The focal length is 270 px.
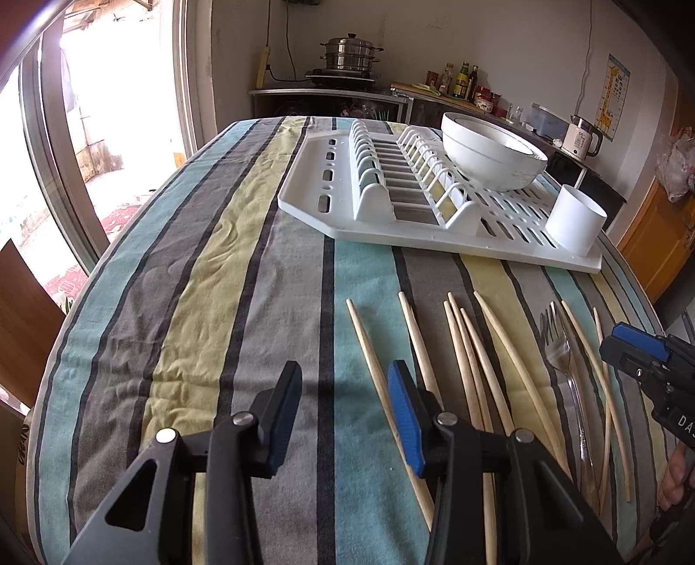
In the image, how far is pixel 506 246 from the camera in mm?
202

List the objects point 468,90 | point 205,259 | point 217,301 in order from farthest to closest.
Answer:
point 468,90, point 205,259, point 217,301

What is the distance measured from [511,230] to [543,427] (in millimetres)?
197

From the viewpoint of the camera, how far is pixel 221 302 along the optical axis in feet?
0.513

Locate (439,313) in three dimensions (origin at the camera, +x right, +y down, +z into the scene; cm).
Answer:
(6.2, 0.9, 16.4)

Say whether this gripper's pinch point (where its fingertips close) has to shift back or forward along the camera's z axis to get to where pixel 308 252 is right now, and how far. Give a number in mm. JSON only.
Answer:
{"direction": "forward", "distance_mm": 59}

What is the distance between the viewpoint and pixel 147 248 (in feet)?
0.605

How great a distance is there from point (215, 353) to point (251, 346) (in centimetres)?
2.1

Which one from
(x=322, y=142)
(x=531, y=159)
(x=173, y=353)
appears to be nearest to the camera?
(x=173, y=353)

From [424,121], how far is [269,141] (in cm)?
125.6

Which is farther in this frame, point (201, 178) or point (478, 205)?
point (201, 178)

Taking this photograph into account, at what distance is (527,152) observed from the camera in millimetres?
259

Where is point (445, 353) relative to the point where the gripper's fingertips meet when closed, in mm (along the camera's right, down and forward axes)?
(60, -3, 15)

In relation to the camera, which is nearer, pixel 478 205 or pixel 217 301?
pixel 217 301

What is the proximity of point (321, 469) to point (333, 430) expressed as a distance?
2.0 cm

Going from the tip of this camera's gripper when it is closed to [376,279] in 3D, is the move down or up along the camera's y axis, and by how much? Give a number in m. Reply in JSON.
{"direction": "up", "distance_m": 0.048}

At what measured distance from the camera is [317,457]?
106mm

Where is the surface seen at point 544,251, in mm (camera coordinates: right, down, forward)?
(202, -48, 209)

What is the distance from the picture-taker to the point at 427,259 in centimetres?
19.6

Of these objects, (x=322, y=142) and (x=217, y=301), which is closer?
(x=217, y=301)

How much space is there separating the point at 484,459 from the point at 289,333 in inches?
4.57

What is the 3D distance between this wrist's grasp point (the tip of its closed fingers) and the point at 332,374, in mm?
8

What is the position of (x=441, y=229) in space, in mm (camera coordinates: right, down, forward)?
(82, -58, 208)

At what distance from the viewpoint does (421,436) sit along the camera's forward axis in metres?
0.069

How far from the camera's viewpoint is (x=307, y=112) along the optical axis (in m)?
1.111

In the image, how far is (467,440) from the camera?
63 mm

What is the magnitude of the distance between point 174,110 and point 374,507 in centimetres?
128.3
